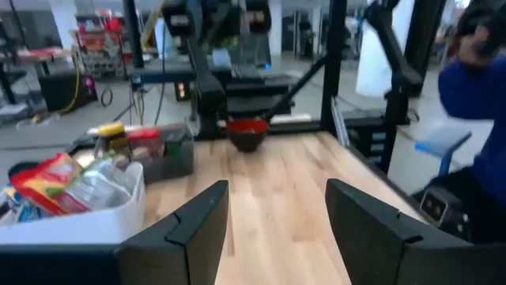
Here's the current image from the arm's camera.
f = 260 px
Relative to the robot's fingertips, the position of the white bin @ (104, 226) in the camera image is lower.
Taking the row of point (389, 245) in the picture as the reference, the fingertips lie above it.
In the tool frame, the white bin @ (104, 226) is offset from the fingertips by 21.6 cm left, 16.7 cm down and 19.0 cm forward.
